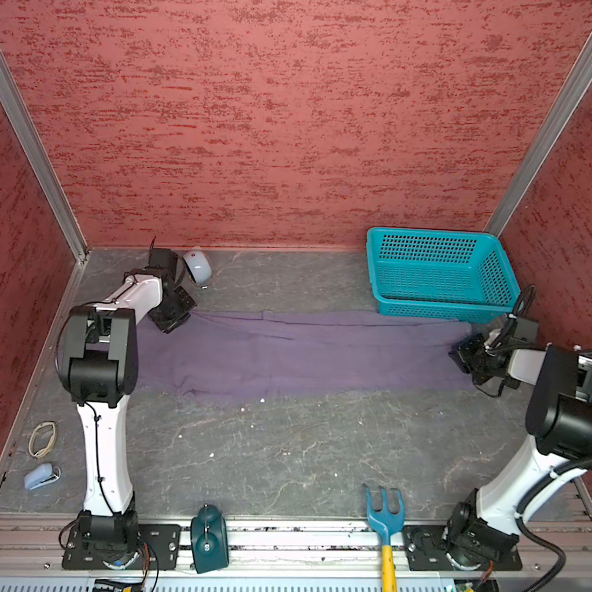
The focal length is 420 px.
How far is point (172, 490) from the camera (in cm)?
82.3
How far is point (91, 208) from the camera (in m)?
1.166
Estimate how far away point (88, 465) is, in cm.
63.2
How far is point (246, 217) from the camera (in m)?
1.177
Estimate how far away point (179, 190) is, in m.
1.107
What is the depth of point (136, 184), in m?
1.094
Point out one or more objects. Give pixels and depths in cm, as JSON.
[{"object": "purple trousers", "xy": [211, 356], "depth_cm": 99.5}, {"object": "white egg-shaped timer", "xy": [199, 267], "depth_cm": 109.8}, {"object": "tan rubber band loop", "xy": [40, 453], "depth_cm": 84.5}]
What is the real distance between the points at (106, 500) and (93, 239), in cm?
82.2
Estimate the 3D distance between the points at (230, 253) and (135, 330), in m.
0.640
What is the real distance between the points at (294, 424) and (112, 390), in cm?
44.7
